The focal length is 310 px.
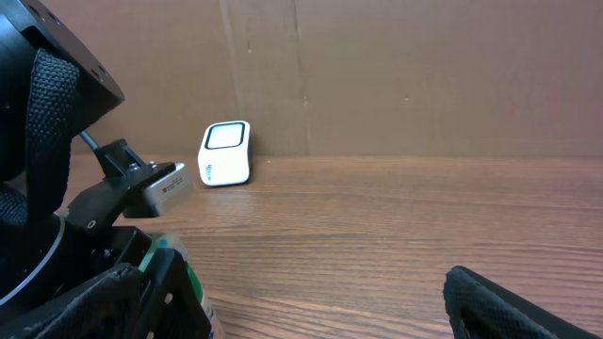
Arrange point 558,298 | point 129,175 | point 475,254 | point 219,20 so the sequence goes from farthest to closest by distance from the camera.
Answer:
point 219,20 → point 475,254 → point 558,298 → point 129,175

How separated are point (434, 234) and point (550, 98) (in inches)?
13.02

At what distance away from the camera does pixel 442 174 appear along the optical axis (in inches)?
20.48

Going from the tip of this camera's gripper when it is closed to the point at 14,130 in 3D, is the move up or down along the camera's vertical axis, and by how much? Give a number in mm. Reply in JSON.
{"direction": "up", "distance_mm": 49}

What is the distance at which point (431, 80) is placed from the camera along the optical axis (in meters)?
0.531

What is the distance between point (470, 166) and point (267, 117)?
39.9cm

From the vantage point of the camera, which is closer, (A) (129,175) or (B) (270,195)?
(A) (129,175)

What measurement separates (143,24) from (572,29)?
0.755m

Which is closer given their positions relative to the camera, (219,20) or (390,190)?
(390,190)

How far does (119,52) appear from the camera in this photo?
2.207 ft

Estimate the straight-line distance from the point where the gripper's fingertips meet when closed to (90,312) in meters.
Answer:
0.055

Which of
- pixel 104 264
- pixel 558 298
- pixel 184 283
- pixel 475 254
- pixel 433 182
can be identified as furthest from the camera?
pixel 433 182

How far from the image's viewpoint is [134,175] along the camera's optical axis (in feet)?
0.687

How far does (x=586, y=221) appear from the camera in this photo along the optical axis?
1.230ft

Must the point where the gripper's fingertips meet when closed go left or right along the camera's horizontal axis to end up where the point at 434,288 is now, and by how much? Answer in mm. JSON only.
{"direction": "right", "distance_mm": 139}

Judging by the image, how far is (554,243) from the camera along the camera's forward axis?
348mm

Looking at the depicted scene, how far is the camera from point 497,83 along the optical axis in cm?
50.6

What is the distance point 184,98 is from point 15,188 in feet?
1.935

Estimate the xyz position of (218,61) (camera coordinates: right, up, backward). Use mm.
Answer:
(-164, 217, -620)

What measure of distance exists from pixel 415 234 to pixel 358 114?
27.8 centimetres

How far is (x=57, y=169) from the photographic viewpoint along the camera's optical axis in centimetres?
12.5

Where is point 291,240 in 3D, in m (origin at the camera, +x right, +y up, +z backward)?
(-0.010, -0.095, -0.404)

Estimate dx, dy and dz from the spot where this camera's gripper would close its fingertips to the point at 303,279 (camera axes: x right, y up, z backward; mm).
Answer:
(6, -89, -246)

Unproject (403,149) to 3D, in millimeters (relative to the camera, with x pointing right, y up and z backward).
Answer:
(205, 37, -597)

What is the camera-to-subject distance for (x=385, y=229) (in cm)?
40.4

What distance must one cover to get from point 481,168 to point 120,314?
57.6 centimetres

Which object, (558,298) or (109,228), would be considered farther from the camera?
(558,298)
